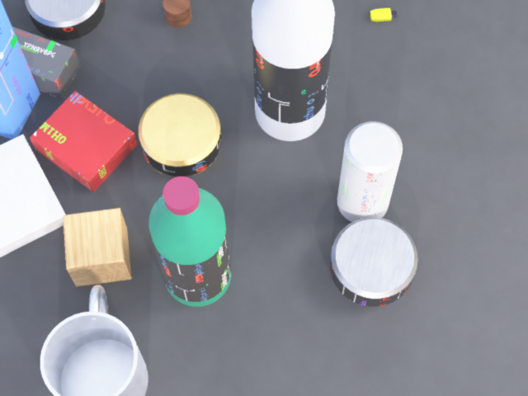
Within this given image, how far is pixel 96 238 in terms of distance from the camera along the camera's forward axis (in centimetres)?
99.6

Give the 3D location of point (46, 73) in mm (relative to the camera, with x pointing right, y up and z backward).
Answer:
(-230, 131, -1090)

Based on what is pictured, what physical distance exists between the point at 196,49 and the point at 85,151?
18.0 cm

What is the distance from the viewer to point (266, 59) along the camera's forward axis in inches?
37.96

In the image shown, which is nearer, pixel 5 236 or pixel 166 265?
pixel 166 265

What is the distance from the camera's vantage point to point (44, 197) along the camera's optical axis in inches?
41.41

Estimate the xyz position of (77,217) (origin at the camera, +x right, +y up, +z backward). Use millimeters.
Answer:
(-181, -19, -1005)

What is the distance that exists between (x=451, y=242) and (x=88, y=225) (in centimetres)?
36.6

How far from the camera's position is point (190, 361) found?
100.3 centimetres

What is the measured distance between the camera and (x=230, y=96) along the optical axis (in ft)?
3.677

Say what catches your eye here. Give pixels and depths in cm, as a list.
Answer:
- cube (96, 247): 99.2 cm

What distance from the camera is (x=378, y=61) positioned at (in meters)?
1.136

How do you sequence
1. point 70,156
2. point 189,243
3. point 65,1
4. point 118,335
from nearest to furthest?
point 189,243
point 118,335
point 70,156
point 65,1

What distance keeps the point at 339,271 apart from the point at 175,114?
240 millimetres

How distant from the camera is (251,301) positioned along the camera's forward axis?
1.027 m

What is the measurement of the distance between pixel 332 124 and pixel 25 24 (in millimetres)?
366

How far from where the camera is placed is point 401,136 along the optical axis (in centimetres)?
109.9
